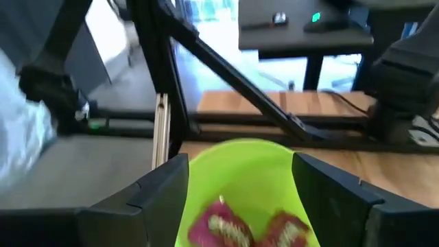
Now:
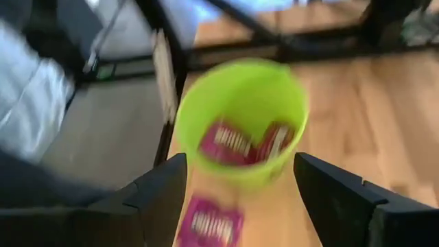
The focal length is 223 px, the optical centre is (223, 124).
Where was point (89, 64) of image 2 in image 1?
[84, 112]
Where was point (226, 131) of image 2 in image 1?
[223, 217]
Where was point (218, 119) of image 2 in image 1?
[215, 200]
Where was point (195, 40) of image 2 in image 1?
[199, 107]
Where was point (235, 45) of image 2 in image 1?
[239, 119]
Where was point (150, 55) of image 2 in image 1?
[149, 115]
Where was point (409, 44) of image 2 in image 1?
[414, 146]
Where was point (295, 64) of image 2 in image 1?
[300, 148]
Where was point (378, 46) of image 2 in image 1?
[385, 144]
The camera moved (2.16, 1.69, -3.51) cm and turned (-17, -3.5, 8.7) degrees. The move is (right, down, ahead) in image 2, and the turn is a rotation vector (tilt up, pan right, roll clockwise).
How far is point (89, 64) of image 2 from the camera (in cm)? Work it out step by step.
In image 1: (84, 112)
Lens distortion: small
Without the rotation = (84, 112) rotated by (17, 3.5, -8.7) degrees = (91, 66)
Shift in x = 91 - 89 = 2 px, too small to triangulate
Depth by eye: about 49.6 cm
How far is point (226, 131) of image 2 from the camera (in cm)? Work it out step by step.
In image 1: (223, 217)
Lens distortion: small
Without the rotation = (223, 217) rotated by (17, 3.5, -8.7) degrees = (244, 144)
Shift in x = 244 - 226 = 18 px
Pixels from centre = 244 - 223 = 21 px
Depth = (focal length * move right - pixels from centre * move ahead) / shift = (223 * 2.16 - 21 * (-3.51)) / 18 = (481.68 - (-73.71)) / 18 = 555.39 / 18 = 30.9 cm
